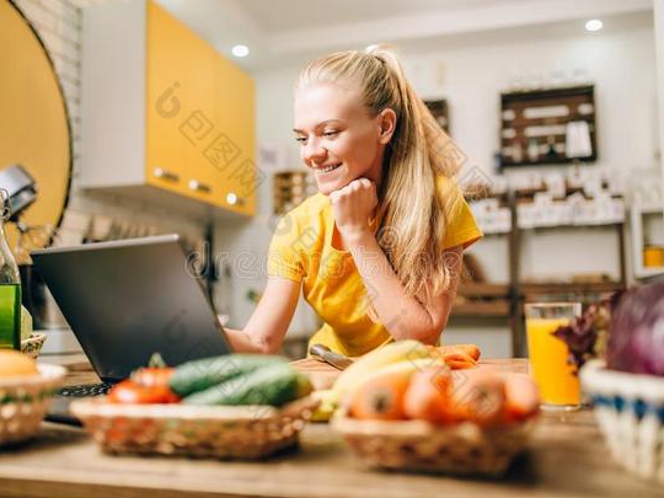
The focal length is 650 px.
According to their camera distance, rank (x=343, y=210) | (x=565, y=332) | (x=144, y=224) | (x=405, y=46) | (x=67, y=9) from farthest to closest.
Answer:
(x=405, y=46) → (x=144, y=224) → (x=67, y=9) → (x=343, y=210) → (x=565, y=332)

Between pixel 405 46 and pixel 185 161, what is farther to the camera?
pixel 405 46

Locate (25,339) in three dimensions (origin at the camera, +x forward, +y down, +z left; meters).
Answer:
(1.18, 0.17, 0.56)

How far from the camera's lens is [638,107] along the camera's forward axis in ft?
13.2

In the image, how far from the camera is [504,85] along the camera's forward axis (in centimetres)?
420

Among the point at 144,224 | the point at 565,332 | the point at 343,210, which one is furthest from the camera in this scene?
the point at 144,224

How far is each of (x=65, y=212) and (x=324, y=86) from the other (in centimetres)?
195

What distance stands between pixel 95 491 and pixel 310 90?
1014 mm

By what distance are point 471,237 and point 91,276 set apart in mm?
873

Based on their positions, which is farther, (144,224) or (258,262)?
(258,262)

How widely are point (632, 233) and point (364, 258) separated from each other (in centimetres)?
309

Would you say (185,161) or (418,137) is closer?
(418,137)

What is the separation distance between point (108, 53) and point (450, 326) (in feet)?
8.40

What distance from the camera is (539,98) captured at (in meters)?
4.09

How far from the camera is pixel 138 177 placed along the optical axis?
298 cm

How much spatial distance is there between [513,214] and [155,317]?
136 inches

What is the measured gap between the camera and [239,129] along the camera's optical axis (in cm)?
396

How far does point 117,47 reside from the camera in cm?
305

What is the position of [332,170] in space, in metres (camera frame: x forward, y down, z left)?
(1.40, -0.17, 0.00)

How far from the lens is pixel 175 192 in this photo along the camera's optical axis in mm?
3242

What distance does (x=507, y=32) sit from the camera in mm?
4021

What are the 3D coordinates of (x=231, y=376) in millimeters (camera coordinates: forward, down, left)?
(668, 132, 103)

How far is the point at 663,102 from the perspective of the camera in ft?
4.24
